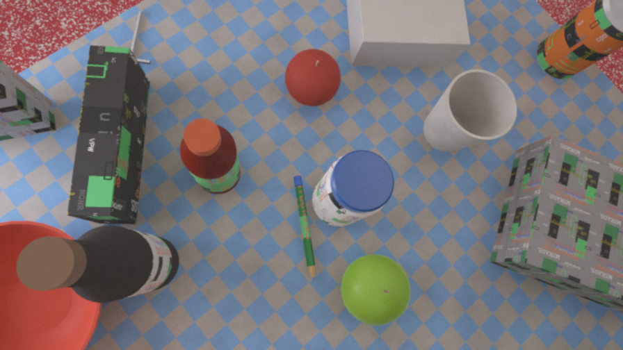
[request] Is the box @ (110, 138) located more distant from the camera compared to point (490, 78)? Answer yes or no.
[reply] No.
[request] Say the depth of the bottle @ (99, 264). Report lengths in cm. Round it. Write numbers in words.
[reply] Twenty-six centimetres.
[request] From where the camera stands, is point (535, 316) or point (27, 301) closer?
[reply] Point (27, 301).
